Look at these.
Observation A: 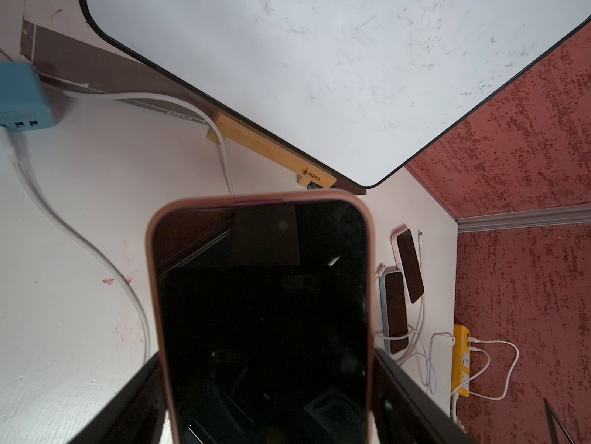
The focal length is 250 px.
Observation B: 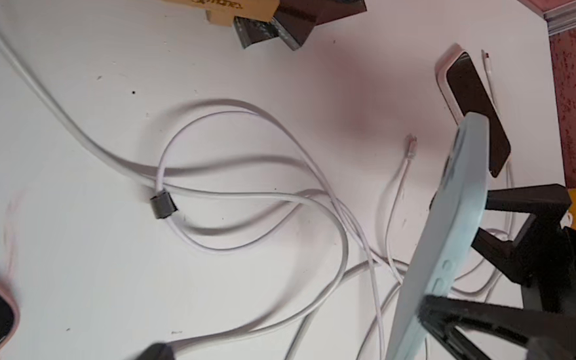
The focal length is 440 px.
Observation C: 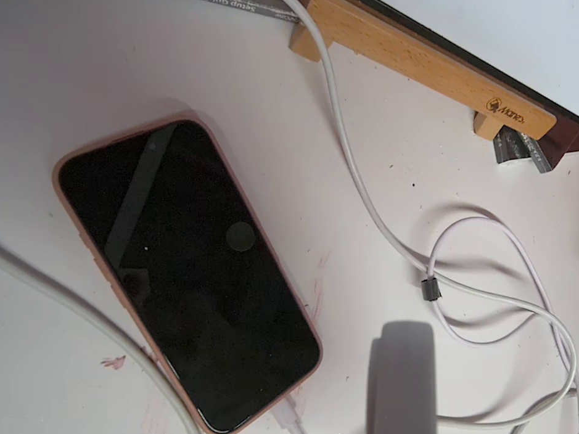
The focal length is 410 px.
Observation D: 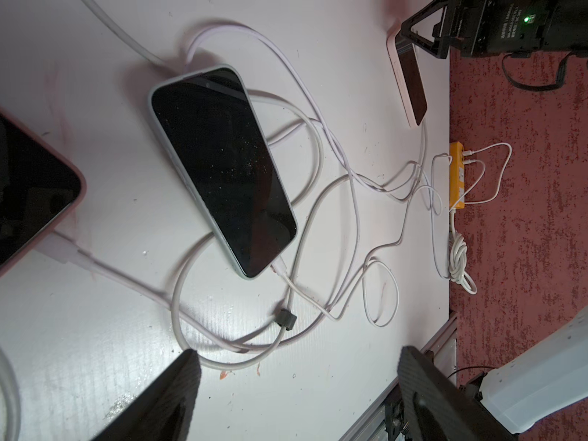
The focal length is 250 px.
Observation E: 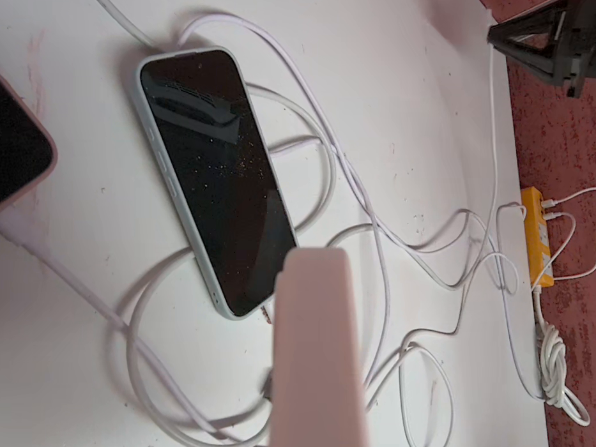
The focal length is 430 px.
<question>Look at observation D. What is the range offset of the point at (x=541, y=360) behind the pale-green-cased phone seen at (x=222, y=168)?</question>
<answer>0.115 meters.</answer>
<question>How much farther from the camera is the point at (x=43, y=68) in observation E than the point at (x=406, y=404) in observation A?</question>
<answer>0.145 meters.</answer>
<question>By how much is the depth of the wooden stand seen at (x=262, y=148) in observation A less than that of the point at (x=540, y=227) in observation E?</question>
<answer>0.408 meters.</answer>
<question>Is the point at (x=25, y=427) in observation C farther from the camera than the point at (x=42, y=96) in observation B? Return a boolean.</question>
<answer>False</answer>
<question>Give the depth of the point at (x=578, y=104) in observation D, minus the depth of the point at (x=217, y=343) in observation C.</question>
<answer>0.261 meters.</answer>
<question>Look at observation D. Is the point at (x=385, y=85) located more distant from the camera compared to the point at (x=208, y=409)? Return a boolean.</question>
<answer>True</answer>
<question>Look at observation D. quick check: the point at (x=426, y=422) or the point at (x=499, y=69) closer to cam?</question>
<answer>The point at (x=426, y=422).</answer>
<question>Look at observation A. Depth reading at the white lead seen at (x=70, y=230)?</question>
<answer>0.213 meters.</answer>
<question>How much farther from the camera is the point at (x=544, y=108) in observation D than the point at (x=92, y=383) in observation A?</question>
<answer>0.317 meters.</answer>
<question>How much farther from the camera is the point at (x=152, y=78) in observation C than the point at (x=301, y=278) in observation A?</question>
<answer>0.172 meters.</answer>
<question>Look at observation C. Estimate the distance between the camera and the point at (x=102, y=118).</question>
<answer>0.241 meters.</answer>
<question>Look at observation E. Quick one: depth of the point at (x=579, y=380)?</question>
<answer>0.677 meters.</answer>
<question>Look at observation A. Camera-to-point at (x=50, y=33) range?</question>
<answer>0.207 meters.</answer>
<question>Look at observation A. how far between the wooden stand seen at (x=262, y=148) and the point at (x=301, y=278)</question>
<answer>0.253 meters.</answer>
